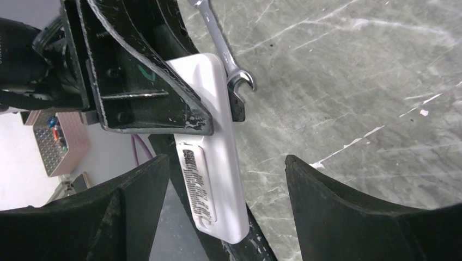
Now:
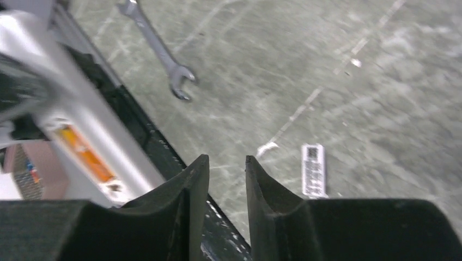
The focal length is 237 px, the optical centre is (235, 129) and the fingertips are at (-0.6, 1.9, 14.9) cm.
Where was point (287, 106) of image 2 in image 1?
[344, 135]
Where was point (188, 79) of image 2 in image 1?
[247, 82]
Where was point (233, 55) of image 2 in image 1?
[300, 74]
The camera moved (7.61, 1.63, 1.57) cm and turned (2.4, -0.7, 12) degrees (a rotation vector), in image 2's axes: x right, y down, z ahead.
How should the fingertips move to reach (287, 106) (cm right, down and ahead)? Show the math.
Match in image 1: (344, 135)
Lens distortion: small
With the camera's turn undone = (344, 135) rotated by (-2.4, 0.7, -12) degrees = (347, 122)
Disparity in x = 347 - 287 = 60 px
Pixels from centre = 347 - 235 = 112 px
Depth = (focal length × move right - pixels from centre × move ahead) / disparity = (237 × 7.61 - 112 × 1.57) / 60 = (1803.57 - 175.84) / 60 = 1627.73 / 60 = 27.1 cm
Right of the camera = (x - centre x) × depth / focal length = (287 - 235) × 27.1 / 237 = 5.9 cm
Down from the camera = (y - centre y) × depth / focal length = (106 - 129) × 27.1 / 237 = -2.6 cm
Offset = (right, down, depth) - fingertips = (5.9, -2.6, 27.1) - (-0.6, 1.9, 14.9) = (6.5, -4.5, 12.2) cm
Would closing now pinch that exact spot? no
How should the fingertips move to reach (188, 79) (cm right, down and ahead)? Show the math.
Match in image 1: (247, 82)
Lens distortion: small
With the camera's turn undone = (247, 82) rotated by (-2.4, 0.7, -12) degrees = (241, 90)
Disparity in x = 241 - 188 = 53 px
Pixels from centre = 241 - 235 = 6 px
Depth = (focal length × move right - pixels from centre × move ahead) / disparity = (237 × 7.61 - 6 × 1.57) / 53 = (1803.57 - 9.42) / 53 = 1794.15 / 53 = 33.9 cm
Right of the camera = (x - centre x) × depth / focal length = (188 - 235) × 33.9 / 237 = -6.7 cm
Down from the camera = (y - centre y) × depth / focal length = (79 - 129) × 33.9 / 237 = -7.2 cm
Offset = (right, down, depth) - fingertips = (-6.7, -7.2, 33.9) - (-0.6, 1.9, 14.9) = (-6.1, -9.1, 19.0) cm
Would closing now pinch that exact spot? no
